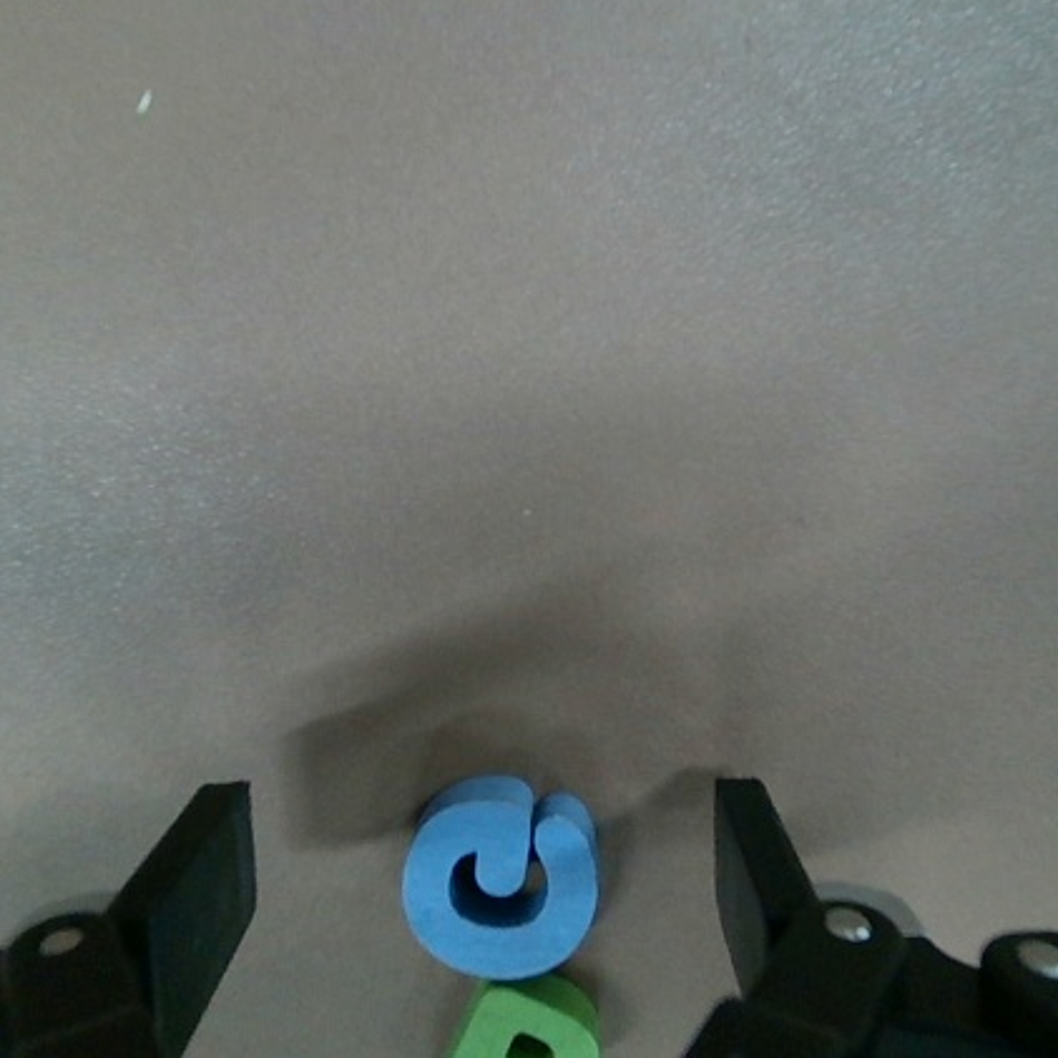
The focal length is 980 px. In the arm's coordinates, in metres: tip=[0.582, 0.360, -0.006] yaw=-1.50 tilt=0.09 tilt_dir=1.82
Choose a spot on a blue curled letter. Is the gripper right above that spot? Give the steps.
Blue curled letter: at (498, 878)
Where the gripper would land: (482, 812)
Gap right in the image ≈ 0.005 m
Gap up in the image ≈ -0.004 m
Image right, in the arm's axes = (cos(yaw), sin(yaw)) = (cos(-1.50), sin(-1.50)) = (0.071, -0.997)
Image up, in the arm's axes = (-sin(yaw), cos(yaw)) = (0.997, 0.071)
Move = gap right × image right + gap up × image up = 0.005 × (0.071, -0.997) + (-0.004) × (0.997, 0.071) = (-0.004, -0.005) m
Target = tip + move = (0.582, 0.360) + (-0.004, -0.005) = (0.578, 0.355) m
Length of the move = √((-0.004)² + (-0.005)²) = 0.006 m
Lined up (within 0.02 m)? 0.006 < 0.02, so yes
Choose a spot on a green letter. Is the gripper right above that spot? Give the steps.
Green letter: at (539, 1021)
Where the gripper would land: (482, 812)
Gap right in the image ≈ 0.010 m
Gap up in the image ≈ -0.031 m
Image right, in the arm's axes = (cos(yaw), sin(yaw)) = (cos(-1.50), sin(-1.50)) = (0.071, -0.997)
Image up, in the arm's axes = (-sin(yaw), cos(yaw)) = (0.997, 0.071)
Move = gap right × image right + gap up × image up = 0.010 × (0.071, -0.997) + (-0.031) × (0.997, 0.071) = (-0.030, -0.012) m
Target = tip + move = (0.582, 0.360) + (-0.030, -0.012) = (0.552, 0.348) m
Length of the move = √((-0.030)² + (-0.012)²) = 0.032 m
Lined up (within 0.02 m)? 0.032 ≥ 0.02, so no
